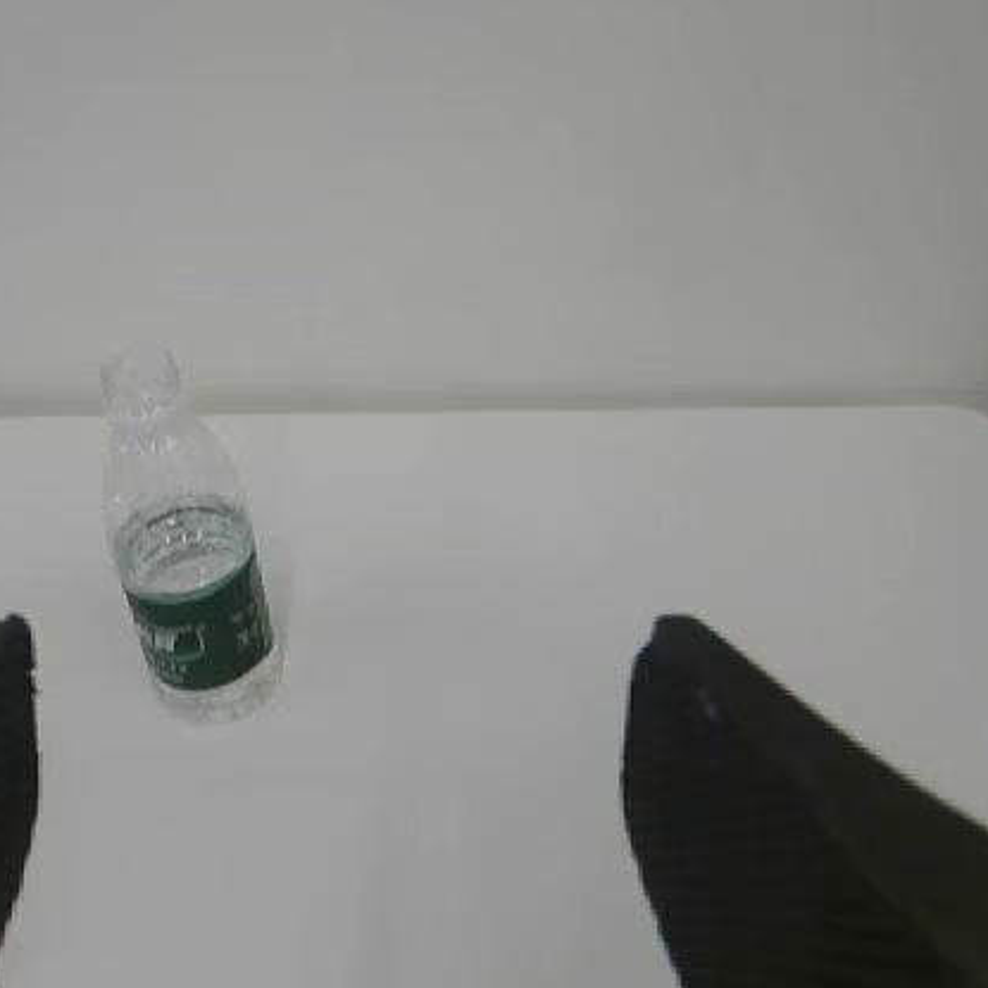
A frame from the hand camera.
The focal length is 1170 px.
Determine whether the dark green label lies to the right or left of the gripper in image coordinates.
left
Left or right in the image: which way should the bottle be moved to line up with the gripper?
right
